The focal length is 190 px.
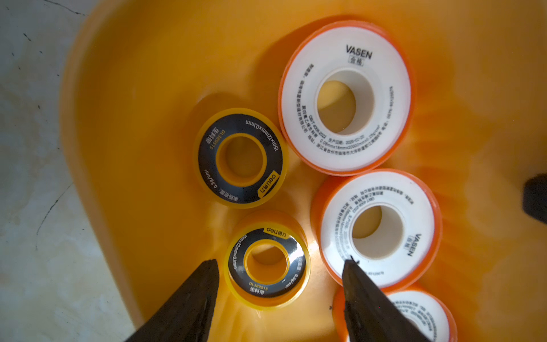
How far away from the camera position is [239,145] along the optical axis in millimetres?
117

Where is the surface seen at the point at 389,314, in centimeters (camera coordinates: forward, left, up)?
(6.2, -3.7, -4.6)

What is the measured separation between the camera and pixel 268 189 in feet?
0.351

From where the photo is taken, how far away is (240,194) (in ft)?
0.352

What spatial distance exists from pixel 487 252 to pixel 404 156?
6.2 cm

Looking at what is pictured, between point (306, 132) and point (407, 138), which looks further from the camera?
point (407, 138)

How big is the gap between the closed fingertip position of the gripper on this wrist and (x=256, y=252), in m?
0.028

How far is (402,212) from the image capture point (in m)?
0.106

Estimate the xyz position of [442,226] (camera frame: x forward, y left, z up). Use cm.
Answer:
(11.7, -10.3, -3.5)

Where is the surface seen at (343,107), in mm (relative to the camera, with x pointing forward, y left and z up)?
(114, -41, 32)

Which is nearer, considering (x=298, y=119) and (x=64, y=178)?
(x=298, y=119)

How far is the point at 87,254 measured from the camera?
0.440 feet

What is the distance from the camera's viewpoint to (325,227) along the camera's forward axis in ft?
0.351

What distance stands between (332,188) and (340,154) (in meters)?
0.019

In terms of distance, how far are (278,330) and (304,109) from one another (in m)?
0.148

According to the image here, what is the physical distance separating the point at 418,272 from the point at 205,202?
0.422 feet

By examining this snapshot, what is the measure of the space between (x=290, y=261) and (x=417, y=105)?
0.373 feet

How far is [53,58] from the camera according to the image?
0.114m

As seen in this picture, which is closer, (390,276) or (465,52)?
(465,52)

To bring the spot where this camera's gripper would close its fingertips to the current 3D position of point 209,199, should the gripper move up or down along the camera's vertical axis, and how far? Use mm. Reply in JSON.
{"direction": "up", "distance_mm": 31}

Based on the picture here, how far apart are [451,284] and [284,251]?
107 mm

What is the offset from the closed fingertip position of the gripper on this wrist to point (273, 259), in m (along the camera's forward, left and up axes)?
(0.026, 0.001, -0.005)

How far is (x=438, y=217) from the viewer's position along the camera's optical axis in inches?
4.12

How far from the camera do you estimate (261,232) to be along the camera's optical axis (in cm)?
10.7

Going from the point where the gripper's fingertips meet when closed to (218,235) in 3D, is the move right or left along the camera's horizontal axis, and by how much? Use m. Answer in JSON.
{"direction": "left", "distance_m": 0.036}
